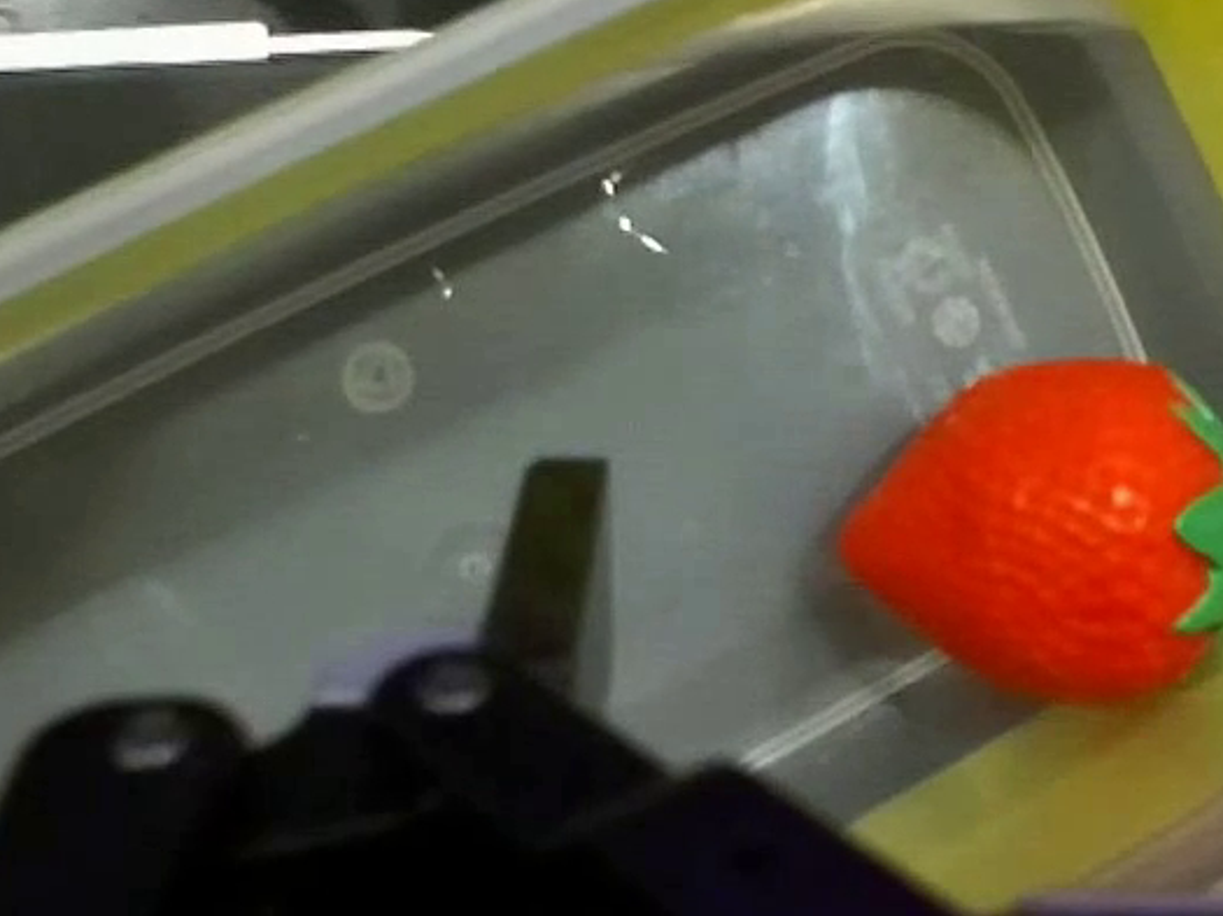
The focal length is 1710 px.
More than 3 in wide: is that true of the red toy strawberry near <1049, 532>? Answer yes or no. -> No
